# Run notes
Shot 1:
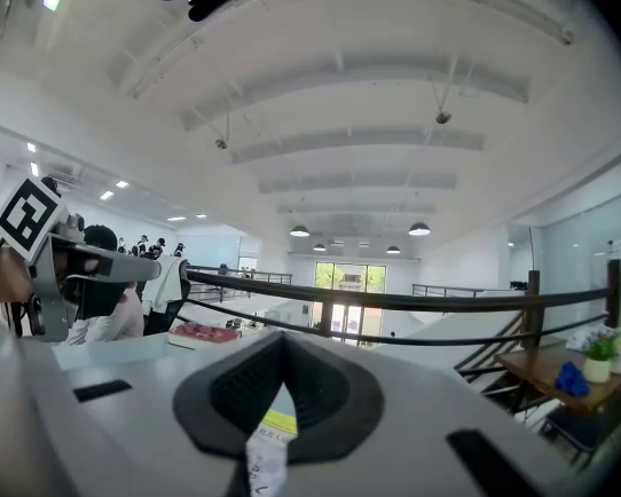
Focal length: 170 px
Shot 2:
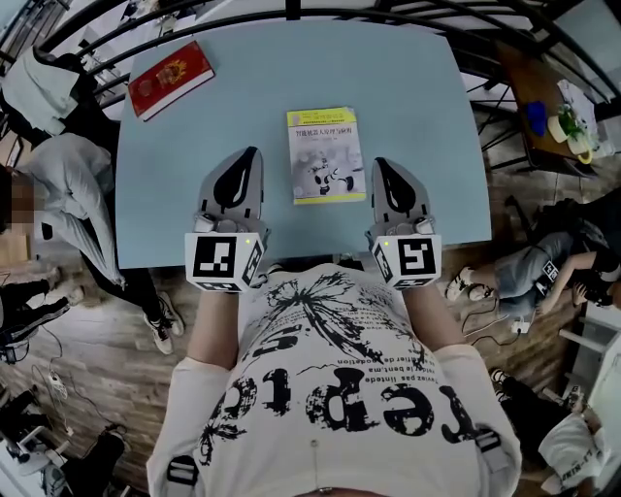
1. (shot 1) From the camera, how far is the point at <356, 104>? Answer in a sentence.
The distance from the camera to the point at <356, 104> is 7.9 ft.
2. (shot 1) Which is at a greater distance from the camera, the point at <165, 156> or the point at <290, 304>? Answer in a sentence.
Of the point at <165, 156> and the point at <290, 304>, the more remote from the camera is the point at <290, 304>.
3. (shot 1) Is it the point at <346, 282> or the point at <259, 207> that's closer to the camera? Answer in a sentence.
Out of the point at <346, 282> and the point at <259, 207>, closest to the camera is the point at <259, 207>.
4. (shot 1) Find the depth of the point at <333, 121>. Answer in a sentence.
Seen from the camera, the point at <333, 121> lies at a depth of 9.3 ft.
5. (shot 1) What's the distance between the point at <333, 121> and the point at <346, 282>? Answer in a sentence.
The vector from the point at <333, 121> to the point at <346, 282> has a length of 16.0 ft.
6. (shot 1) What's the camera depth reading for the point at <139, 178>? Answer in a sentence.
The point at <139, 178> appears at a camera distance of 6.0 ft.
